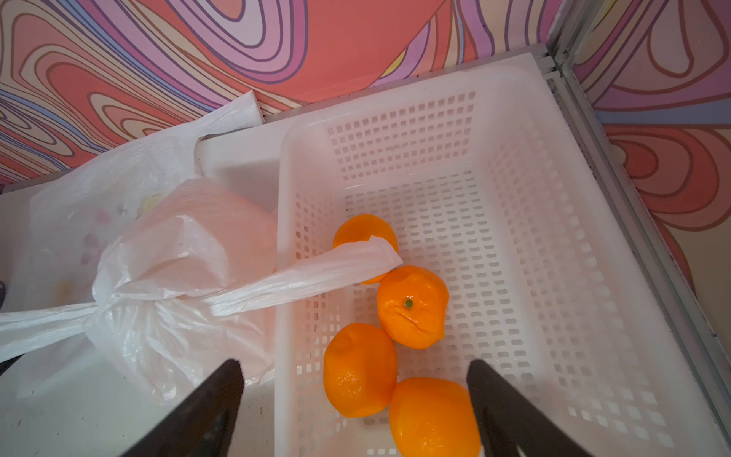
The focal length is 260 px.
Q1. The orange at (x=359, y=365) is the target. Which way does the plastic bag at (x=168, y=322) have to move in the image to reach it, right or left?
A1. right

Q2. Horizontally in the photo, is the path from the white basket at (x=453, y=154) to the plastic bag at (x=168, y=322) to the right or to the left?
A2. left

Q3. To get to the plastic bag at (x=168, y=322), what vertical direction in the photo does the white basket at (x=453, y=154) need to move in?
A3. down

Q4. Is the white basket at (x=453, y=154) supposed to come closer to the camera or go farther from the camera to get to the plastic bag at (x=168, y=322)?
A4. closer

Q5. Camera-relative depth: does the orange at (x=359, y=365) move closer or farther to get to the white basket at (x=453, y=154)?
A5. farther

Q6. For reaching the orange at (x=359, y=365), does the white basket at (x=453, y=154) go up or down in the picture?
A6. down

